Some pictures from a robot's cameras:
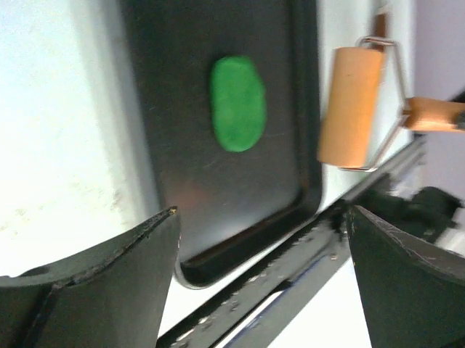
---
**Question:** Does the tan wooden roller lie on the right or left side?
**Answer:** right

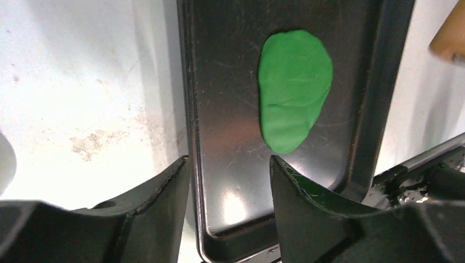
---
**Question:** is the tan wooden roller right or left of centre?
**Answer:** right

